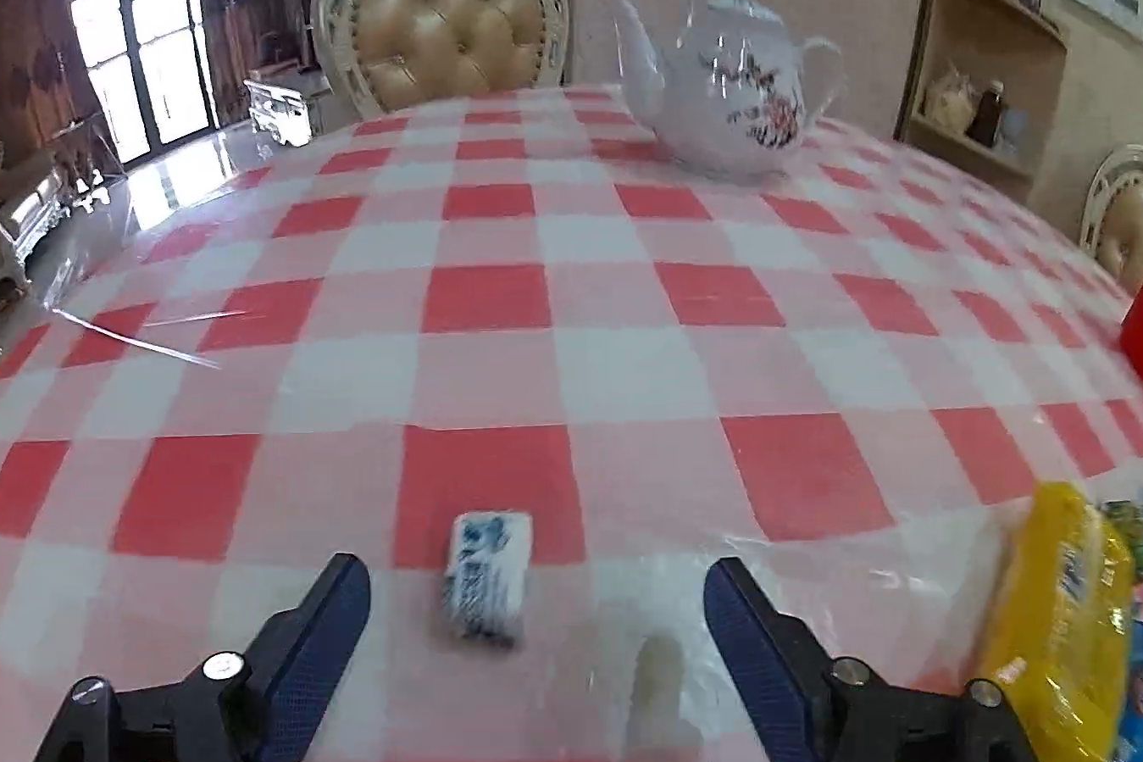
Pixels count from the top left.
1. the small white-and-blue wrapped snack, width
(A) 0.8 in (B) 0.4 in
A
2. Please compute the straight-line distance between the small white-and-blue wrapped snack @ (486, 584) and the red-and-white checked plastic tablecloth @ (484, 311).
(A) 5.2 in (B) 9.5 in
A
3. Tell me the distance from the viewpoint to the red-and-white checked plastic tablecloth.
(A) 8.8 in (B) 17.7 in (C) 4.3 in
A
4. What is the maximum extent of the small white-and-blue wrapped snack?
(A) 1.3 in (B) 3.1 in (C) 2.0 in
A
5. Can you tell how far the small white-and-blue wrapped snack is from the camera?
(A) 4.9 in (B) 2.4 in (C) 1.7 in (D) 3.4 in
A
